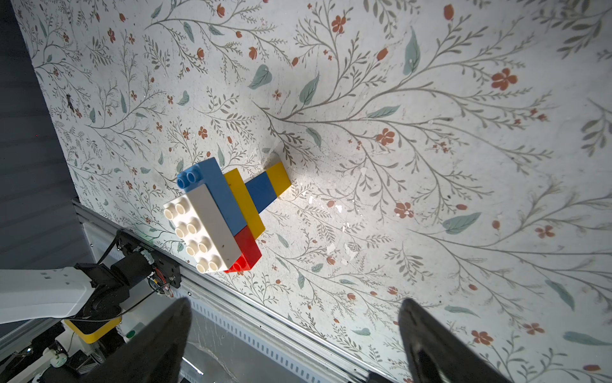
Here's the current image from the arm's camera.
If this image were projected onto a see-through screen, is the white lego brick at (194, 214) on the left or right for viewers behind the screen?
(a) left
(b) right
(b)
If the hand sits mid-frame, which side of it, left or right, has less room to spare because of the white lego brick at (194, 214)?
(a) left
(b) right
(a)
